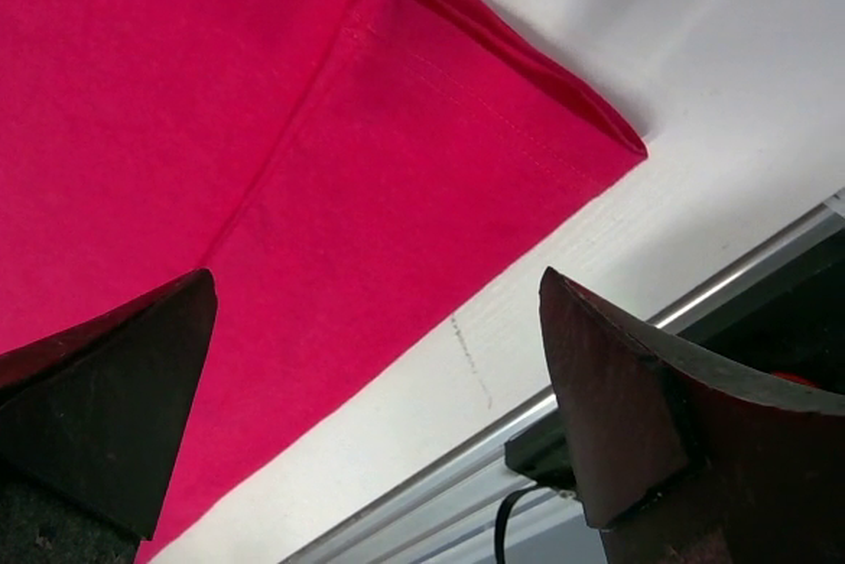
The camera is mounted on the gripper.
How much left-right adjustment before the fingers are lined up with the red cloth at (185,68)?
Left 0.069 m
If the gripper moves 0.2 m in the direction it points, is it still short of the red cloth at (185,68), or not? Yes or no?
No
